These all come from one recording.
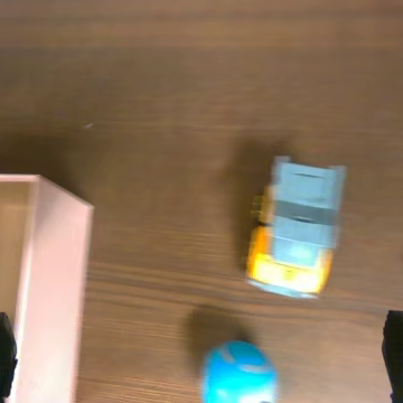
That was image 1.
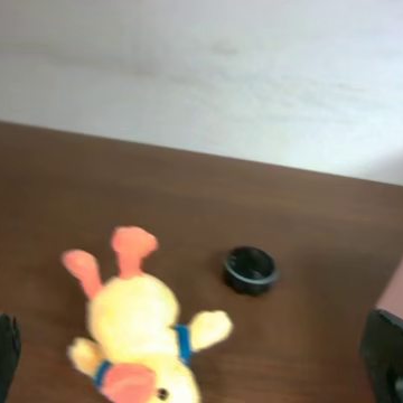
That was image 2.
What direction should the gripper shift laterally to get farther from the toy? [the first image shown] left
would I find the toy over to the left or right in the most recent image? left
